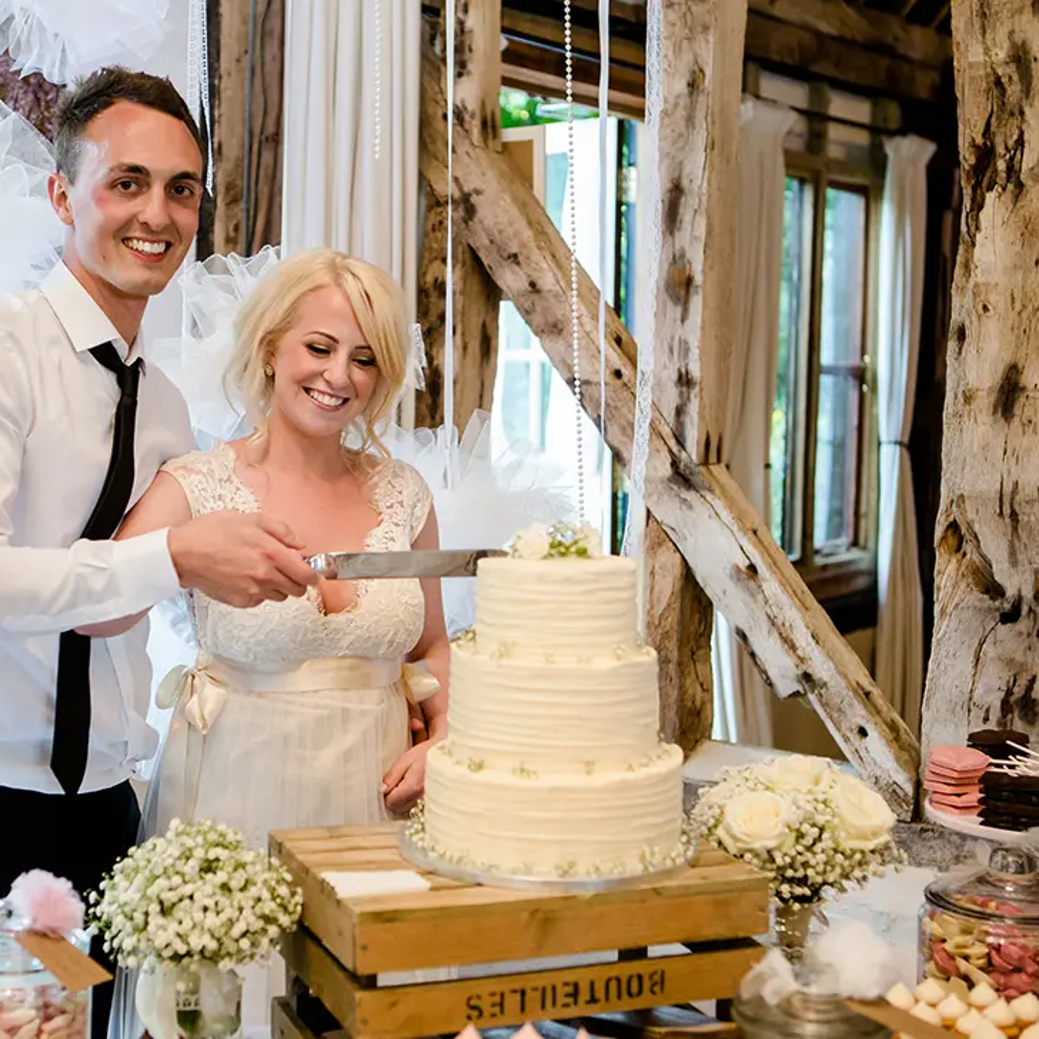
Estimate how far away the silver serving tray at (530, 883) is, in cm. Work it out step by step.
Edges: (398, 849), (693, 860)
Actual size: about 34.0 cm
Size in the image = sqrt((693 - 398)^2 + (860 - 849)^2) = 295 px
Focal length: about 1580 px
Distance = focal length * actual size / size in the image = 1580 * 34.0 / 295 = 182.1 cm
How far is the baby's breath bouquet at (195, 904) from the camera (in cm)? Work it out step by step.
Edges: (89, 895), (301, 895)
Actual size: about 24.3 cm
Size in the image = 301 - 89 = 212 px
Distance = focal length * actual size / size in the image = 1580 * 24.3 / 212 = 181.1 cm
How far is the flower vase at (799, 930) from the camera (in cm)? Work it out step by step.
Edges: (797, 902), (797, 963)
Actual size: about 8.5 cm
Size in the image = 963 - 902 = 61 px
Distance = focal length * actual size / size in the image = 1580 * 8.5 / 61 = 220.2 cm
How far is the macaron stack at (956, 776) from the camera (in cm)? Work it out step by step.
Edges: (963, 745), (949, 813)
Actual size: about 11.4 cm
Size in the image = sqrt((963 - 949)^2 + (813 - 745)^2) = 69 px
Distance = focal length * actual size / size in the image = 1580 * 11.4 / 69 = 261.0 cm
